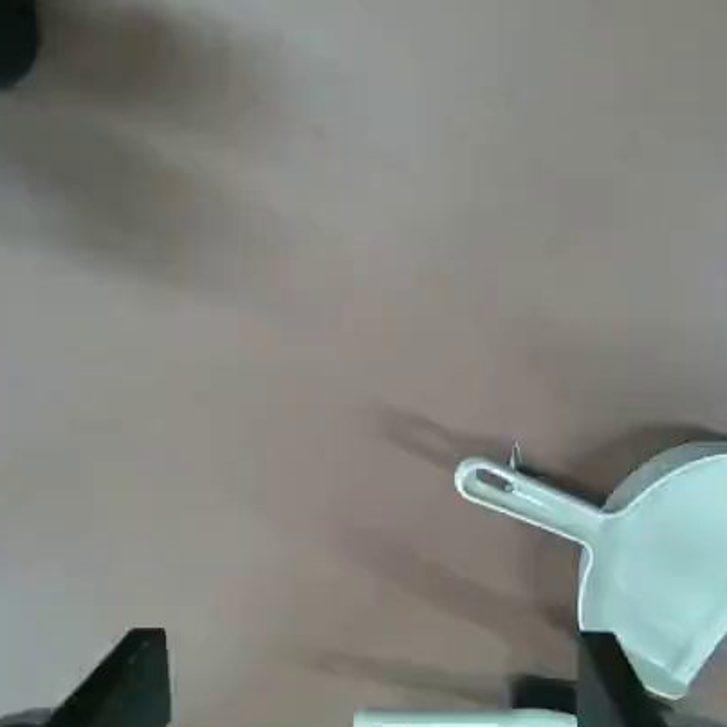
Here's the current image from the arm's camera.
Lateral offset direction of the handle at pixel 516,495 relative to the TCP: left or right?
a) left
b) right
b) right
How far does the TCP still need to travel forward to reach the level of the handle at pixel 516,495?
a) 152.7 centimeters
b) 37.3 centimeters
c) 18.5 centimeters
d) 75.5 centimeters
b) 37.3 centimeters
